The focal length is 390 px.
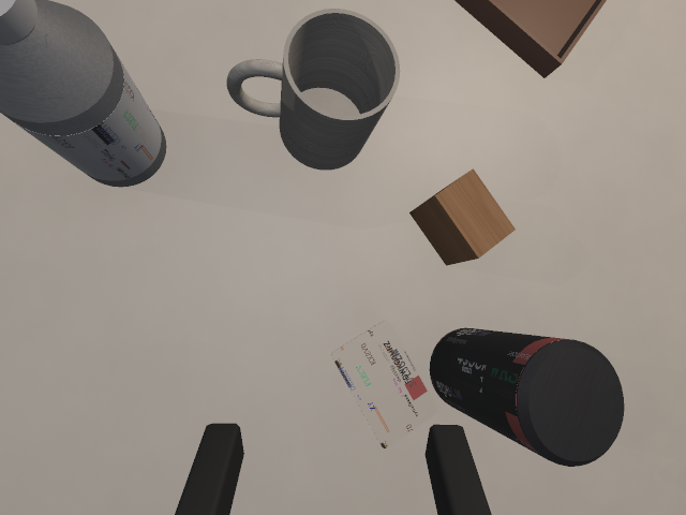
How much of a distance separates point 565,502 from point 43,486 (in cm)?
39.7

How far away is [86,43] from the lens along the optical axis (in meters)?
0.19

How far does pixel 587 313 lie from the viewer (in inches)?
13.91

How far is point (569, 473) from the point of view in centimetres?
33.1

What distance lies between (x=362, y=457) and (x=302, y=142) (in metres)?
0.24

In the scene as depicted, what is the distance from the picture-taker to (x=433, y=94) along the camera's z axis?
0.35 meters

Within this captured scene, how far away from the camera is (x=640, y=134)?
1.276ft

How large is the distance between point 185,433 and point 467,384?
0.20 metres

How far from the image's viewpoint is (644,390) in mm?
355

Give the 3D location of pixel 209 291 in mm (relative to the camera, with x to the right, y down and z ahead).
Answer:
(-101, 26, 295)

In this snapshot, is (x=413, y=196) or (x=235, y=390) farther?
(x=413, y=196)

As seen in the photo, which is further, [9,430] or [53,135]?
[9,430]

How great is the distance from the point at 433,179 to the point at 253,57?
183mm

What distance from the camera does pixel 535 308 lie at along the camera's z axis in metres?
0.34

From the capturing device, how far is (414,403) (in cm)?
31.3

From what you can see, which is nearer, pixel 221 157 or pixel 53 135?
pixel 53 135

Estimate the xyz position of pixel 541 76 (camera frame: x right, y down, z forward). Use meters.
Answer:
(0.192, -0.174, 0.375)

